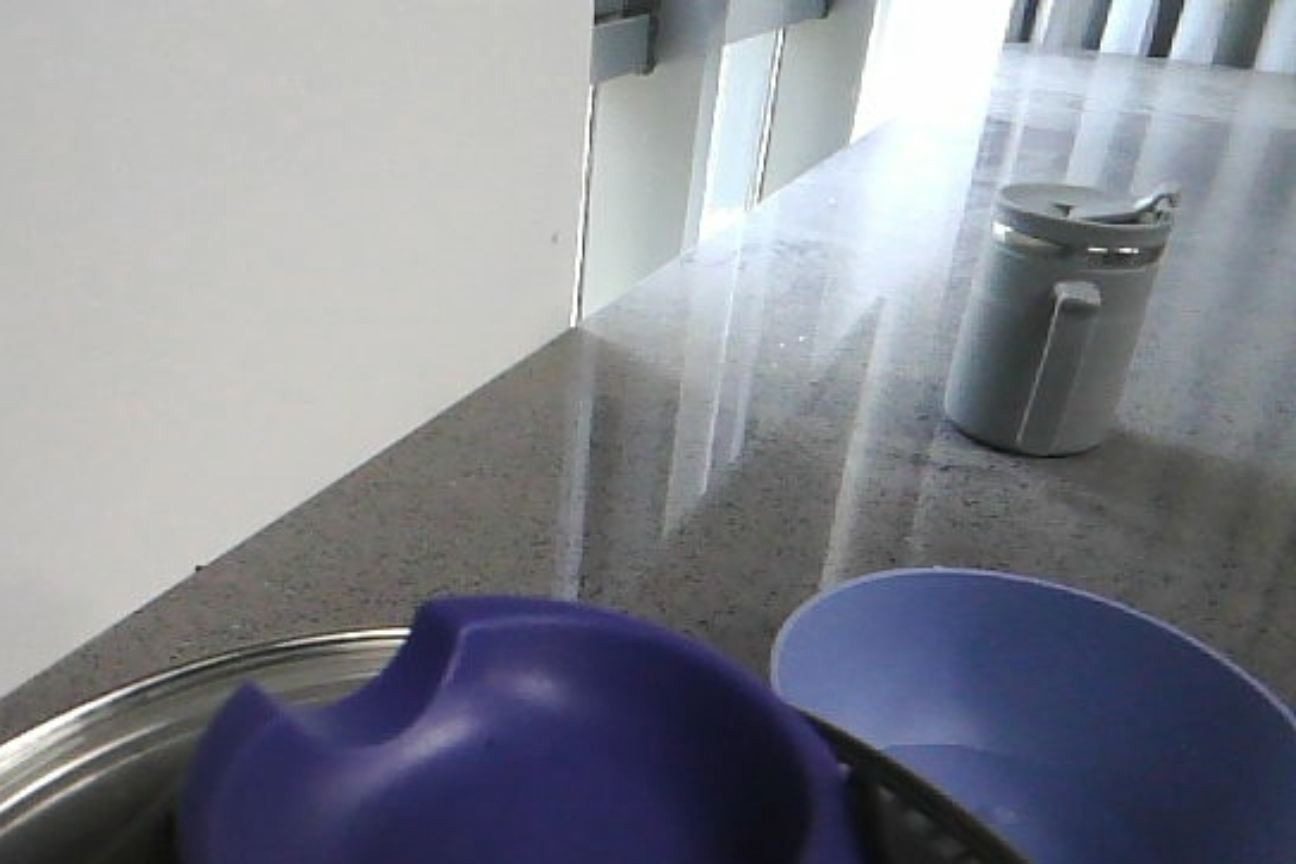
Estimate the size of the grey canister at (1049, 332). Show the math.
True size ≈ 13.7 cm
Edge pixels: (1016, 449), (1090, 190)
Apparent size = √((1090 - 1016)² + (449 - 190)²) = 269 px
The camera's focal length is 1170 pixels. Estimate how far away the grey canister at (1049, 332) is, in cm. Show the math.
Distance = focal length × true size / apparent size = 1170 × 13.7 / 269 = 59.6 cm
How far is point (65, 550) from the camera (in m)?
0.410
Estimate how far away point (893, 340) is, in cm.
76.1
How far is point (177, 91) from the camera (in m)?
0.395
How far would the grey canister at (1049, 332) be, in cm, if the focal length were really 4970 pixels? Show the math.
Distance = focal length × true size / apparent size = 4970 × 13.7 / 269 = 253.1 cm
